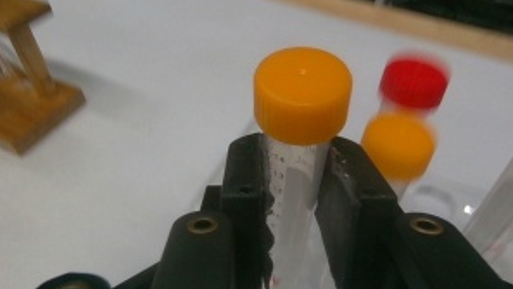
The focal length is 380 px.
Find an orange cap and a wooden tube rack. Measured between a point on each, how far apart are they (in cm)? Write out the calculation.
Orange cap: at (303, 80), depth ≈ 6.3 cm
Wooden tube rack: at (9, 108), depth ≈ 27.6 cm
Gap across the image ≈ 19.1 cm
Depth gap = 27.6 - 6.3 = 21.3 cm
Straight-line distance = √(gap across the image² + depth gap²) = √(19.1² + 21.3²) = 28.6 cm
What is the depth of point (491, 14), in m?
1.75
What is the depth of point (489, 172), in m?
0.26
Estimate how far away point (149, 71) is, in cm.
33.7
